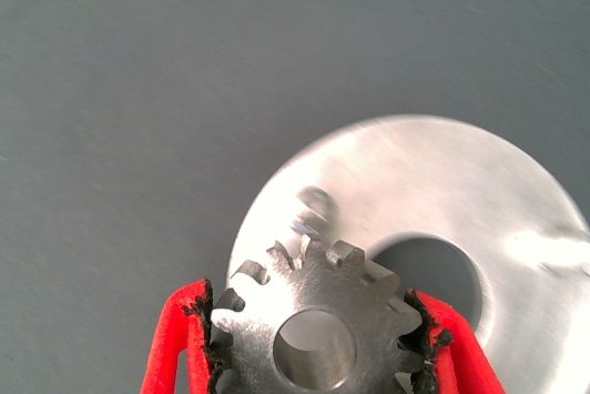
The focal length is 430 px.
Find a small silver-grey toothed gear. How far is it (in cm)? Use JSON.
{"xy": [332, 281], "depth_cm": 7.9}
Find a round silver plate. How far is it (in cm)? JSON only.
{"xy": [404, 178], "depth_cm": 15.2}
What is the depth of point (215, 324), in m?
0.080
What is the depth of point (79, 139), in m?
0.160
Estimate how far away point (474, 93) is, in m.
0.163
